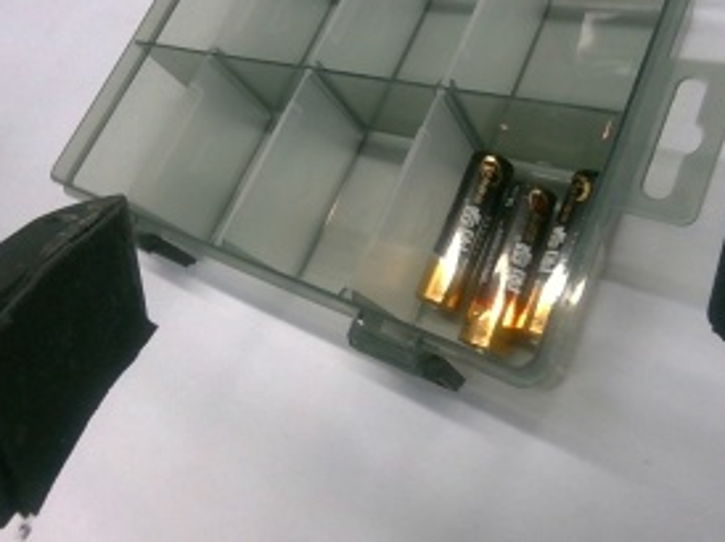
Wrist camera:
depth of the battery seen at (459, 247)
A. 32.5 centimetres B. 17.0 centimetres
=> B. 17.0 centimetres
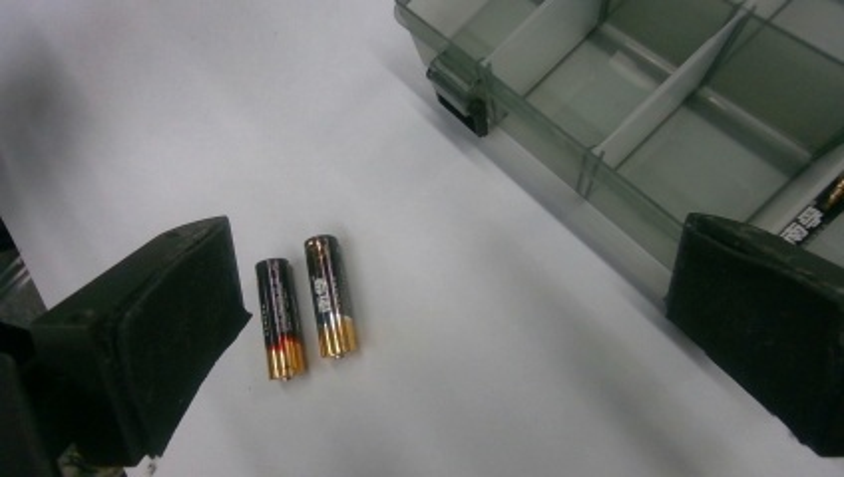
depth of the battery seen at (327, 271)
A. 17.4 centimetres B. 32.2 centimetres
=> A. 17.4 centimetres
